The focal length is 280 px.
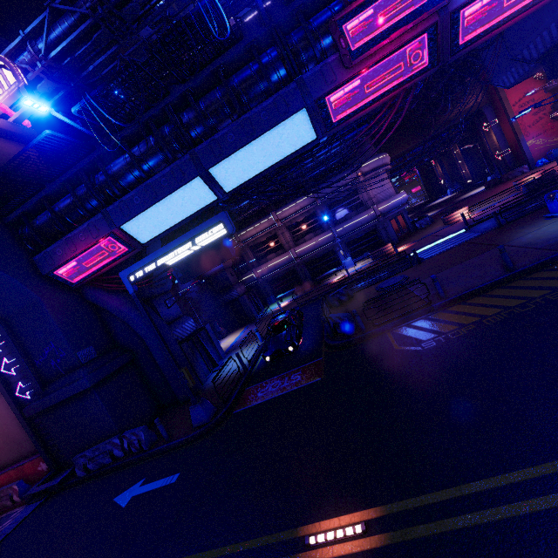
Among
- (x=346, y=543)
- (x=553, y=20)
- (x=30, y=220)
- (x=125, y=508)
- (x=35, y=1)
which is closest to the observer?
(x=346, y=543)

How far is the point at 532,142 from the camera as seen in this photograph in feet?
104

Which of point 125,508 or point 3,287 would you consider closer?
point 125,508

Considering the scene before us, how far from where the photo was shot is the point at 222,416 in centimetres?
1182

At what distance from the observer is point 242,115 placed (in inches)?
433

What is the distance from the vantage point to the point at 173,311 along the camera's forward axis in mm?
18938

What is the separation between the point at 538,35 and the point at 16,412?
30639mm

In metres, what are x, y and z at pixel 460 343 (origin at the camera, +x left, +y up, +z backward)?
(-5.65, -2.02, -8.66)

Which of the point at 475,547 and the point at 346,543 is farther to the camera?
the point at 346,543

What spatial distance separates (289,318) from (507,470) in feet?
38.9

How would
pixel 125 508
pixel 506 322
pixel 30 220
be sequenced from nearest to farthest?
pixel 506 322
pixel 125 508
pixel 30 220

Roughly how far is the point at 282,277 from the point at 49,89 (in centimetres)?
2489

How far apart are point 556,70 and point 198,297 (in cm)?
2854

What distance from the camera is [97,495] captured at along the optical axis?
431 inches

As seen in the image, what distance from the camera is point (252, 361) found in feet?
54.2

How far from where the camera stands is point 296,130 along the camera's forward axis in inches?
442

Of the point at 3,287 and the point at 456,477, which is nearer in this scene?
the point at 456,477

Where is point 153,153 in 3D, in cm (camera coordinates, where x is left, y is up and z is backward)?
(538, 542, -1199)

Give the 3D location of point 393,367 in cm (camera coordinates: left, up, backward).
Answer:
(-380, -293, -925)

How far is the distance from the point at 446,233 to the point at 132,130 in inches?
911

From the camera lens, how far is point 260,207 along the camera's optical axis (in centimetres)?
2867

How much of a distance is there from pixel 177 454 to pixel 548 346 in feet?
40.9

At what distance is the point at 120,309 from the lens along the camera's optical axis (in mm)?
15289
